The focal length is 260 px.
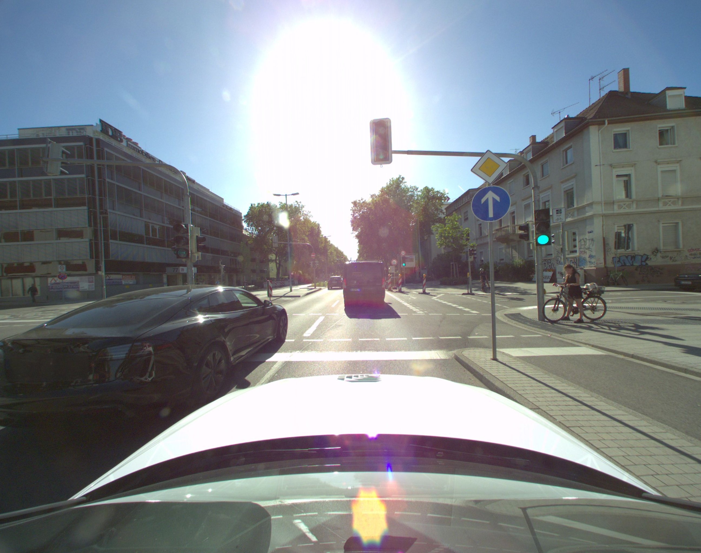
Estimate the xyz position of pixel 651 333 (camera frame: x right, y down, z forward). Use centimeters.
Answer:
(660, 130, 584)

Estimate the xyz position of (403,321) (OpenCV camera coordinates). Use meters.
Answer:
(1.57, 1.50, 8.59)

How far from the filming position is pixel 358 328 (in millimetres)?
7561

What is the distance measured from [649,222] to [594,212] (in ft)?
12.1

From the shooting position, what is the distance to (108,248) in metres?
28.1

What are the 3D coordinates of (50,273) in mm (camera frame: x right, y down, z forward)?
(-31531, -165, 27171)

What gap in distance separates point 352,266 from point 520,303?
834cm

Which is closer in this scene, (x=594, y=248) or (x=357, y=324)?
(x=357, y=324)

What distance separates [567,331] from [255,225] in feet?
178

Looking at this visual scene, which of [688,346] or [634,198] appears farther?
[634,198]

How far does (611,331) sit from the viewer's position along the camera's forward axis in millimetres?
6253

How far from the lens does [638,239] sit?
734 inches

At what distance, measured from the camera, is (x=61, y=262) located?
27.2 m

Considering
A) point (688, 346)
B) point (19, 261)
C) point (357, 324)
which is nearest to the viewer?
point (688, 346)

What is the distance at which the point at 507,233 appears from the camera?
29.9 metres

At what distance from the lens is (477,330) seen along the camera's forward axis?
706cm

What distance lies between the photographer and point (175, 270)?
36221 millimetres

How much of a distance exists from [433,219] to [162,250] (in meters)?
43.4

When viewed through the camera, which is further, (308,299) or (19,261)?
(19,261)

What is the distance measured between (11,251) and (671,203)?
58338 mm

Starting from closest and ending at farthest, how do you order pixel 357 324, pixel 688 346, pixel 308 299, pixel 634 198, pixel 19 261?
pixel 688 346 < pixel 357 324 < pixel 308 299 < pixel 634 198 < pixel 19 261

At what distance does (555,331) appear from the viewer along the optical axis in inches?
263

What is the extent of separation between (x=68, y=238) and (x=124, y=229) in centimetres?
448
